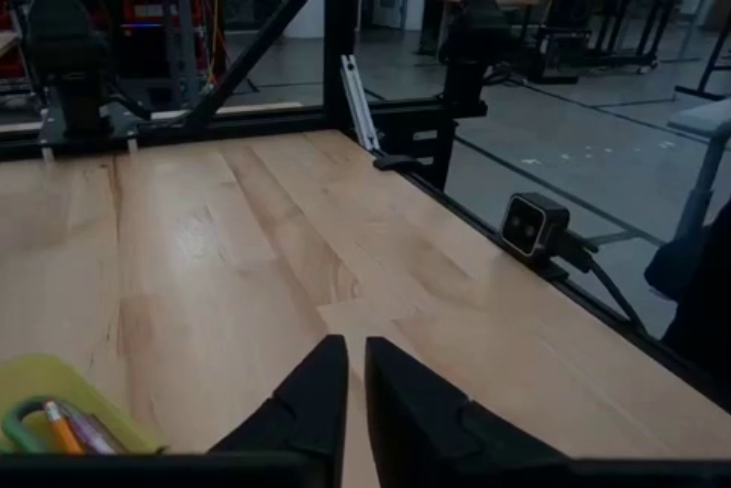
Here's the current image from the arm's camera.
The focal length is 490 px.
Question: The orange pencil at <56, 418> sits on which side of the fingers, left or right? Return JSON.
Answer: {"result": "left"}

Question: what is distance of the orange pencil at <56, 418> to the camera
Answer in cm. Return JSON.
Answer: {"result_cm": 24.7}

